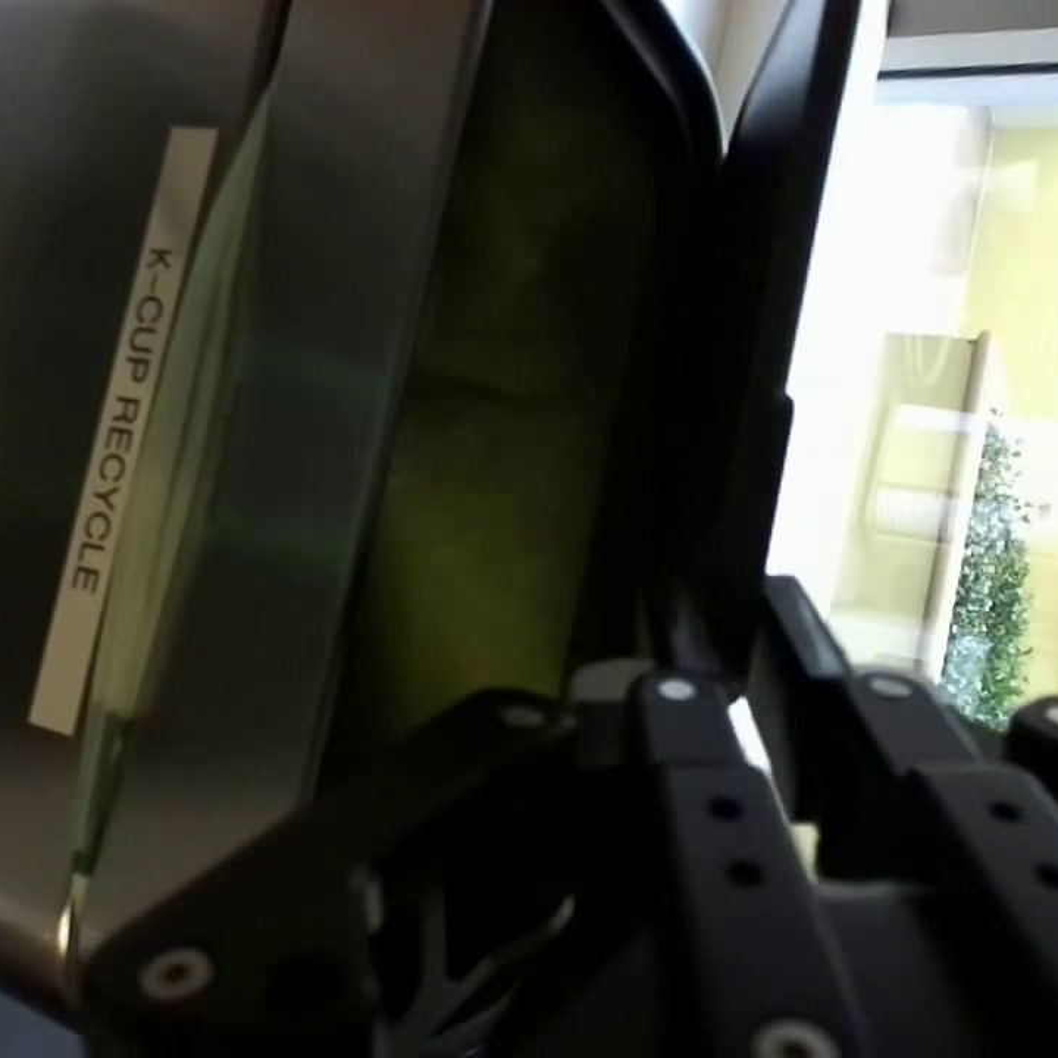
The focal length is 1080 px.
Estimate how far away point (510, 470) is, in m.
0.257
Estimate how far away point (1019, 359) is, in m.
2.629
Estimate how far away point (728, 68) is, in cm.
86.2
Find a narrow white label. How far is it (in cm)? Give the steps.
Pixel: (190, 141)
Edges: (50, 729), (193, 129)
Size in the image = √((193 − 50)² + (729 − 129)²) = 617 px
Actual size ≈ 12.3 cm
Distance from the camera = focal length × actual size / size in the image = 1080 × 12.3 / 617 = 21.5 cm
